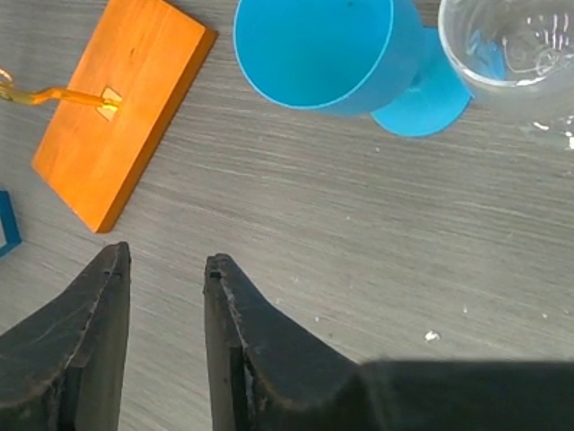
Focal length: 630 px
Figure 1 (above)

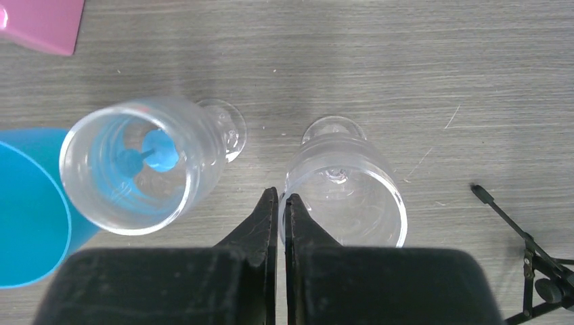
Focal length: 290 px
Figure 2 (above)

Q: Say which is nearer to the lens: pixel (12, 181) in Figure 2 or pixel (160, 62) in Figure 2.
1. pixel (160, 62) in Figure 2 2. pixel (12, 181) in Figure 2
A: 2
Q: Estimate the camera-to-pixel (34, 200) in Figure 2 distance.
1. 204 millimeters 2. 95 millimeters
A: 1
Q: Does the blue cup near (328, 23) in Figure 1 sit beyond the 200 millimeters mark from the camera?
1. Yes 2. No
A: 1
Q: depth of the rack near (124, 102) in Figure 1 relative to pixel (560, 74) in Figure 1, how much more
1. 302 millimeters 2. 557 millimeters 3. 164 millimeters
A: 1
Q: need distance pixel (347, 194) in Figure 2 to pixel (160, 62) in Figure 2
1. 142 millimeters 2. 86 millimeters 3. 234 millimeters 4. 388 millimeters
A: 3
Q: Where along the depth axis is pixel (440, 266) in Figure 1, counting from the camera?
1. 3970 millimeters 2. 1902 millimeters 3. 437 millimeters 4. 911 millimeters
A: 3
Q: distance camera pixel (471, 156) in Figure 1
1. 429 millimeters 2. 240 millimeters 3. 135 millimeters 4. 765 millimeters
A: 1
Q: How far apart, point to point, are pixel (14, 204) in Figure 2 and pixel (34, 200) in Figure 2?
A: 13 millimeters
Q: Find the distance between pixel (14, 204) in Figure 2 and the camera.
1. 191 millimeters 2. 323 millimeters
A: 1
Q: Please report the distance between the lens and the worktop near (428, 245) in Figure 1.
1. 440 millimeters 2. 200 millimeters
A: 1
